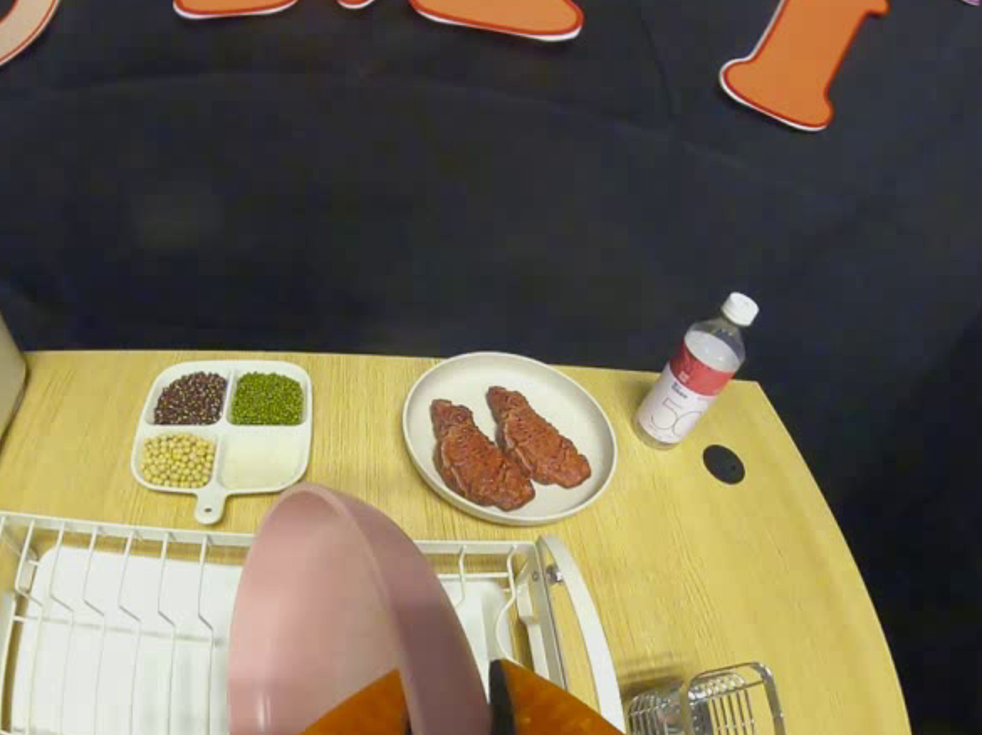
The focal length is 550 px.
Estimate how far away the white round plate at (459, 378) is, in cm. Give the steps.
Real size ~ 19.1 cm
Opposite edges: (405, 438), (615, 438)
Size in pixels = 615 - 405 = 210 px
Depth = focal length * real size / size in pixels = 550 * 19.1 / 210 = 50.0 cm
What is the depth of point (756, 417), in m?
0.597
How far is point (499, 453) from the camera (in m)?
0.462
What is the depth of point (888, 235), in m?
0.481
